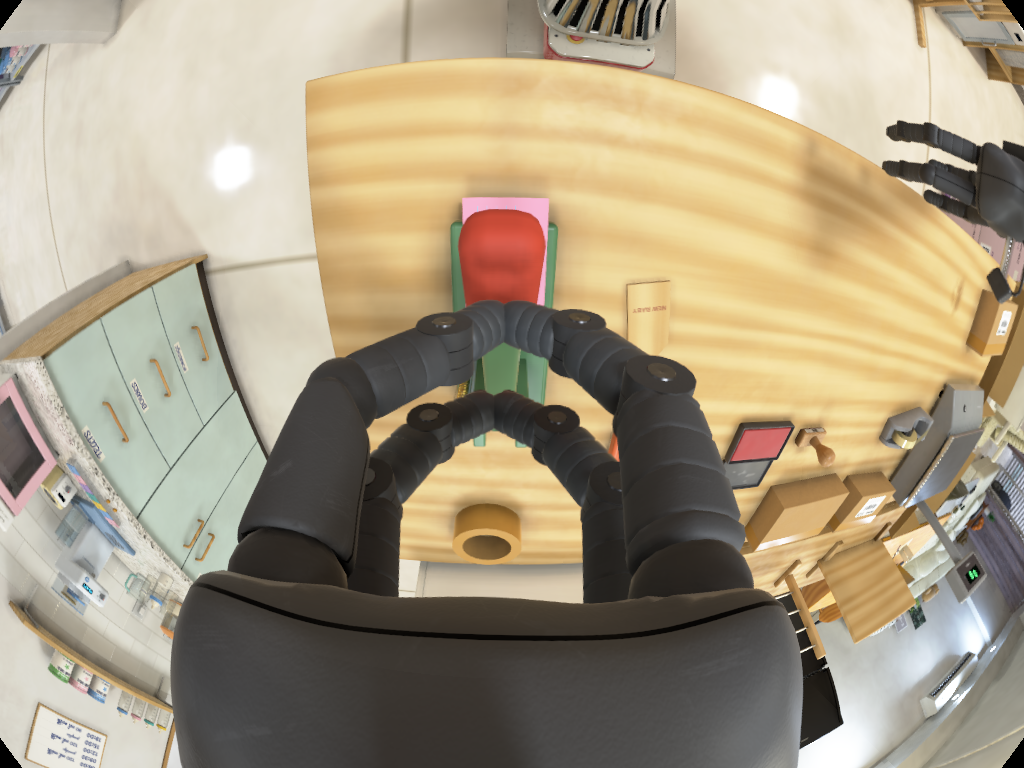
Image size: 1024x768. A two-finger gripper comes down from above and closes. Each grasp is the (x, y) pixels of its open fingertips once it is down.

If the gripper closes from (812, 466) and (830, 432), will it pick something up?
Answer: Yes

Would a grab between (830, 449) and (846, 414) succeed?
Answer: No

